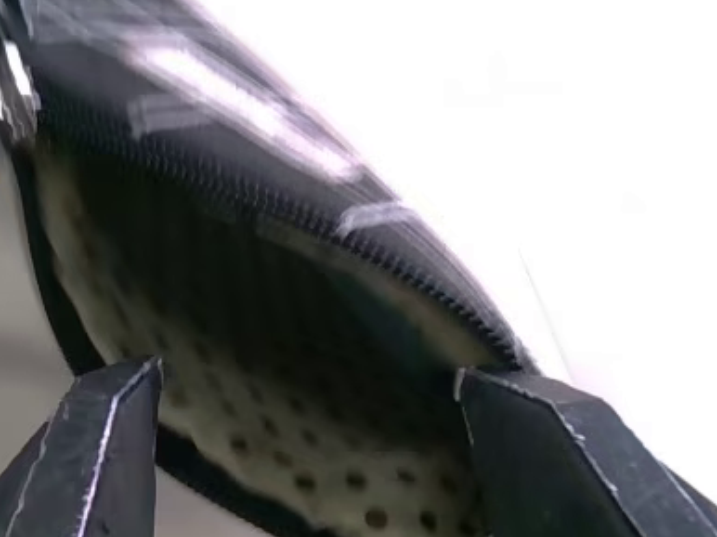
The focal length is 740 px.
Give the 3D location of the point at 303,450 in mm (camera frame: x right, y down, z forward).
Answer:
(-9, 30, 120)

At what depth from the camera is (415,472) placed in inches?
4.52

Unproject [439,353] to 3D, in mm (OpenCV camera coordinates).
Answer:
(10, 11, 97)

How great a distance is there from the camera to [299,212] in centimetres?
9.1

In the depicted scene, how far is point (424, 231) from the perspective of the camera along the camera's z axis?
0.337 feet

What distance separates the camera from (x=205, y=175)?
93 mm

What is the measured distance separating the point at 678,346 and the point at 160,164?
0.24 metres

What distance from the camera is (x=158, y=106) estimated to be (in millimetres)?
99

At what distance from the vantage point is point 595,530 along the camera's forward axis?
66 millimetres

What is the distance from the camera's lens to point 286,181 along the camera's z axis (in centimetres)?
9.4

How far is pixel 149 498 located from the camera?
0.07 m

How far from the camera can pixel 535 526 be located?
2.98 inches

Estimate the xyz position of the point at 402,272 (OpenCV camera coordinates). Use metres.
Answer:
(0.005, 0.001, 0.092)
